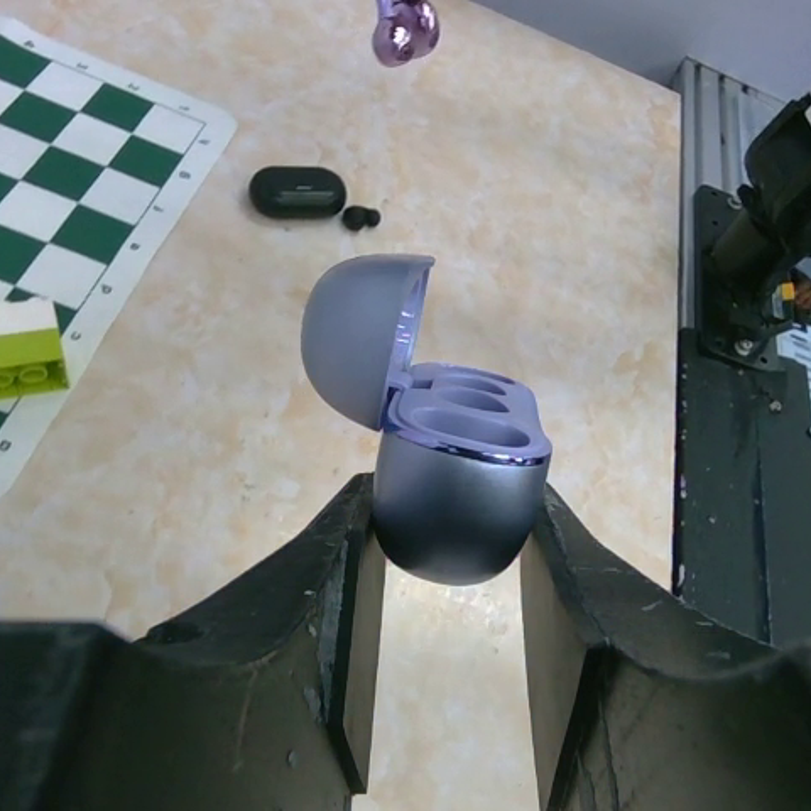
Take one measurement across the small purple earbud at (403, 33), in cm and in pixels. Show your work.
True span ~ 2.0 cm
Opposite edges: (374, 33), (438, 33)
Span in pixels = 438 - 374 = 64 px
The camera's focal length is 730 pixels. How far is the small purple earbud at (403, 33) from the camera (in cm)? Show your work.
Depth = focal length * true span / span in pixels = 730 * 2.0 / 64 = 22.8 cm
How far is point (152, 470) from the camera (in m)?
0.39
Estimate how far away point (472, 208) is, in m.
0.57
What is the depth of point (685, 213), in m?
0.66
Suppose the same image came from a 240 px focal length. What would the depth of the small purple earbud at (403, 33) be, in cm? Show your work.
Depth = focal length * true span / span in pixels = 240 * 2.0 / 64 = 7.5 cm
